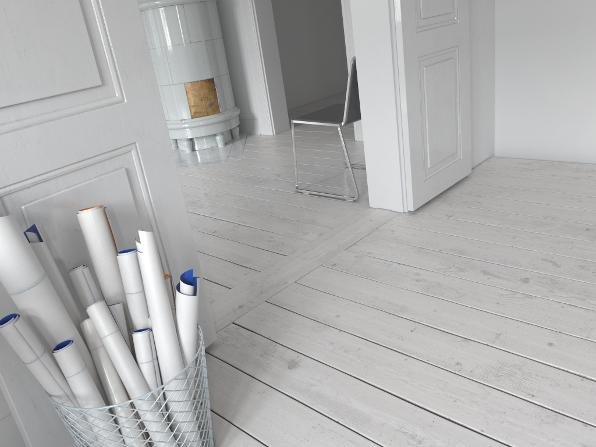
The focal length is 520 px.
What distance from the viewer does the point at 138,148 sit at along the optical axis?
1.47 meters

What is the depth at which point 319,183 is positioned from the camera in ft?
11.2

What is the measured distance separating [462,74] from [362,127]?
65 cm

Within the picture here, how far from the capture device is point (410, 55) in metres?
2.42

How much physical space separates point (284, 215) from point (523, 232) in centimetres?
126

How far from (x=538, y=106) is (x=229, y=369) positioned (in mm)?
2542

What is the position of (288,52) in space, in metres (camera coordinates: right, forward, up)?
(-0.11, 6.09, 2.00)

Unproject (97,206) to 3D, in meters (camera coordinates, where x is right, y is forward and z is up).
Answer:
(-0.52, 1.33, 0.04)

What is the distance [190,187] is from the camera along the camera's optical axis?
3735mm

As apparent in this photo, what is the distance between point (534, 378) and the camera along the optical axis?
1462 millimetres

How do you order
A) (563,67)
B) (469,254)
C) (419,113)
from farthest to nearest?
(563,67)
(419,113)
(469,254)

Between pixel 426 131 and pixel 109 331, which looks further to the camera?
pixel 426 131

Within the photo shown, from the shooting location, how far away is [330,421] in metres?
1.42

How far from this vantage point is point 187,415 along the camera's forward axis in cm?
128

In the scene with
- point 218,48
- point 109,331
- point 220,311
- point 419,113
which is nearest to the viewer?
point 109,331

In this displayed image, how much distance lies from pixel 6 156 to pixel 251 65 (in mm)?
3912

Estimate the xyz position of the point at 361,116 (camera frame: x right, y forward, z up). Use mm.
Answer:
(328, 2683, 549)

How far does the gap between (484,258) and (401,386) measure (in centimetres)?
87

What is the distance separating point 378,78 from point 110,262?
170 cm

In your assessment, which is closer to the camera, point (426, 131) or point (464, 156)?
point (426, 131)

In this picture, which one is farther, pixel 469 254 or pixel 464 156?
pixel 464 156

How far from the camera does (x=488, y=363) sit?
5.08 ft

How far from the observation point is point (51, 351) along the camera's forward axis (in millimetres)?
1167
